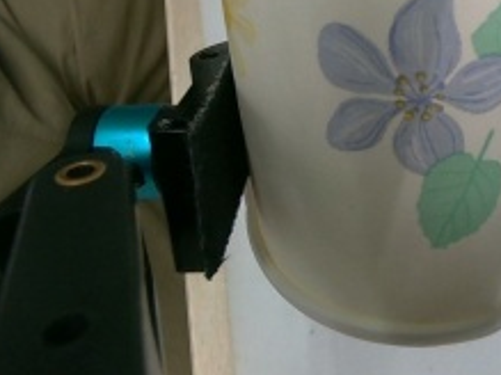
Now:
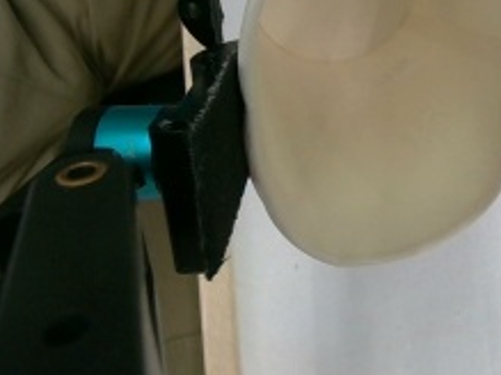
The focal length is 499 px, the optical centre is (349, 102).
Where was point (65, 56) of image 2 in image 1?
[47, 97]
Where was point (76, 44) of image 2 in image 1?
[62, 85]
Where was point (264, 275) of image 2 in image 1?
[269, 344]
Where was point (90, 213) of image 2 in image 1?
on the gripper
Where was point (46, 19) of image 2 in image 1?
[28, 58]
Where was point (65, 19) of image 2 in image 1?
[49, 58]
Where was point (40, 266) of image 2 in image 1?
on the gripper
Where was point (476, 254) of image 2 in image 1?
out of view
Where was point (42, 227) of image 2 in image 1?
on the gripper
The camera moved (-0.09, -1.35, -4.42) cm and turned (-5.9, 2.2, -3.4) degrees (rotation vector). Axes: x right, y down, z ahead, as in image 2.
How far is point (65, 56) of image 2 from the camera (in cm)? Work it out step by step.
Same point in image 1: (47, 97)
Lens distortion: small
Corrected for the turn = (47, 97) rotated by (5.9, -2.2, 3.4) degrees = (20, 25)
Disparity in x = 20 - 65 = -45 px
Pixels from centre = 20 - 349 = -329 px
Depth = (focal length * move right - pixels from centre * move ahead) / disparity = (499 * (-0.09) - (-329) * (-4.42)) / (-45) = (-44.91 - 1454.18) / (-45) = -1499.09 / (-45) = 33.3 cm
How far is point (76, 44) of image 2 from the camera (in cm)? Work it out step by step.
Same point in image 1: (62, 85)
Lens distortion: small
Corrected for the turn = (62, 85) rotated by (5.9, -2.2, 3.4) degrees = (36, 14)
Disparity in x = 36 - 76 = -40 px
Pixels from centre = 36 - 349 = -313 px
Depth = (focal length * move right - pixels from centre * move ahead) / disparity = (499 * (-0.09) - (-313) * (-4.42)) / (-40) = (-44.91 - 1383.46) / (-40) = -1428.37 / (-40) = 35.7 cm
